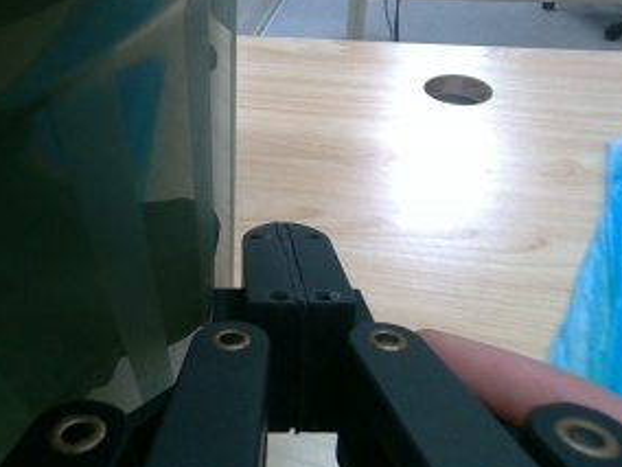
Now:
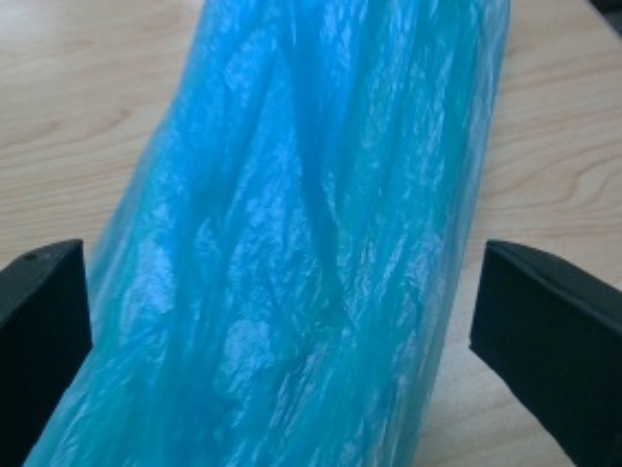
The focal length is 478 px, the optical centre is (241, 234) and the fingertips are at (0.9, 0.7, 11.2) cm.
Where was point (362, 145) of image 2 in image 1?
out of view
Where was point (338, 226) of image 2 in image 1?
out of view
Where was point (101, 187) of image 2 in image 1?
[536, 300]
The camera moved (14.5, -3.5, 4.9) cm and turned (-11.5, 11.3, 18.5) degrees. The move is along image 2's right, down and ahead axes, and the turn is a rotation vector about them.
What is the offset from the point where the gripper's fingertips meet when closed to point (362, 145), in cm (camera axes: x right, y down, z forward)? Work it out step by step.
Same point in image 1: out of view, so can't triangulate
Depth ≈ 17.5 cm
Right of the camera = (x - centre x) * depth / focal length = (362 - 241) * 17.5 / 478 = 4.4 cm
Down from the camera = (y - centre y) * depth / focal length = (145 - 234) * 17.5 / 478 = -3.3 cm
Offset = (right, down, depth) - fingertips = (4.4, -3.3, 17.5) - (0.9, 0.7, 11.2) = (3.5, -4.0, 6.3) cm
Would closing now pinch that exact spot? no
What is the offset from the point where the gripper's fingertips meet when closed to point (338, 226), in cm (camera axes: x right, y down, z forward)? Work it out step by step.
Same point in image 1: out of view, so can't triangulate
Depth ≈ 16.2 cm
Right of the camera = (x - centre x) * depth / focal length = (338 - 241) * 16.2 / 478 = 3.3 cm
Down from the camera = (y - centre y) * depth / focal length = (226 - 234) * 16.2 / 478 = -0.3 cm
Offset = (right, down, depth) - fingertips = (3.3, -0.3, 16.2) - (0.9, 0.7, 11.2) = (2.4, -1.0, 5.0) cm
Would closing now pinch that exact spot? no
